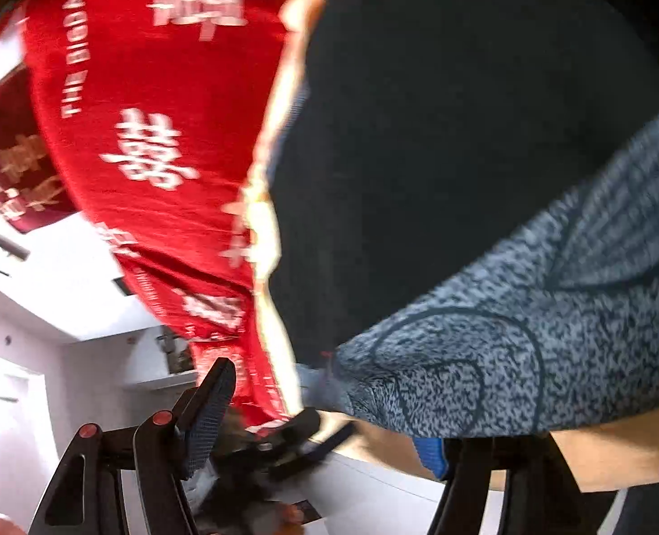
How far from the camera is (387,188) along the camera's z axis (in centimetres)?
14.9

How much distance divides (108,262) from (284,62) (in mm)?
1271

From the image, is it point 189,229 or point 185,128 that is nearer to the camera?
point 185,128

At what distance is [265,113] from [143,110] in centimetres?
20.3

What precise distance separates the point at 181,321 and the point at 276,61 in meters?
1.202

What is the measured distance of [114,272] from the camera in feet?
3.665

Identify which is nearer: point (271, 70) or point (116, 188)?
point (271, 70)

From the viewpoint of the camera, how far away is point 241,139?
0.395 m

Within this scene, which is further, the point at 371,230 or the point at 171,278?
the point at 171,278

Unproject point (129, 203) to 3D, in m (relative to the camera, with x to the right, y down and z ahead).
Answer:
(-0.445, -0.155, 0.492)

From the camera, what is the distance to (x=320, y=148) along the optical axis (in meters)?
0.237

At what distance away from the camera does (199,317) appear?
111.1 centimetres

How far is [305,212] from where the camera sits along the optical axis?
282 mm

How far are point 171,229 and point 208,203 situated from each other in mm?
163

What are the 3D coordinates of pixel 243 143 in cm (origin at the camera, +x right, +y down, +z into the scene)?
(-13.6, -20.3, 40.2)

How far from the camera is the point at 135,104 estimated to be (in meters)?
0.298

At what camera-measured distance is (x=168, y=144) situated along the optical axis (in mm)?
378

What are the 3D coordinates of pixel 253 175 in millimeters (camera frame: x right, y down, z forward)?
(-131, -162, 453)

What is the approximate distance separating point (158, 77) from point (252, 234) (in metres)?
0.390

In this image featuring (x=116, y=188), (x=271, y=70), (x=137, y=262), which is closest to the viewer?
(x=271, y=70)

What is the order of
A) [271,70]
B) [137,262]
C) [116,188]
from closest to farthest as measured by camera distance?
[271,70], [116,188], [137,262]

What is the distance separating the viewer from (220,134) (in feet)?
1.257

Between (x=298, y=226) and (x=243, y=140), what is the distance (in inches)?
8.43
